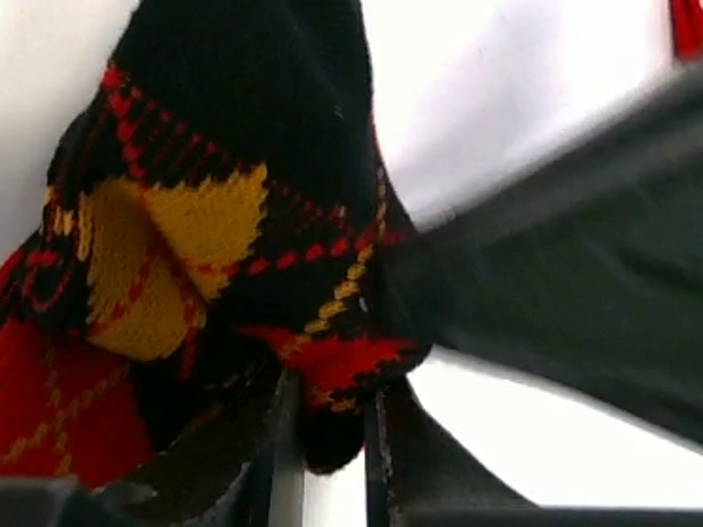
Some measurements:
Q1. How far is the spot at 702,68 located from the spot at 261,305, in centimetres? Round it. Don't use digits.
A1. Eight centimetres

Q2. Can you tell if the spot at 641,473 is closer to the camera than the spot at 295,335?
A2. No

Q3. How far off is the spot at 601,144 from whoever took this picture, in centimetres? Round it. Don't use digits.
A3. Eleven centimetres

Q4. Based on this photo, what's the distance between the spot at 641,473 and the spot at 492,346, in centimetres? Round it. Don't use digits.
A4. Twenty-two centimetres

Q5. So how far away from us is the spot at 702,68 in this picture, in centimetres? Round it. Don't use digits.
A5. Eleven centimetres

Q6. Report the depth value at the spot at 492,346. [centimetres] Round it. Don't use digits.
A6. Eleven centimetres

Q7. What's the depth to the spot at 261,305, in centimetres? Round it. Don't use digits.
A7. Eleven centimetres

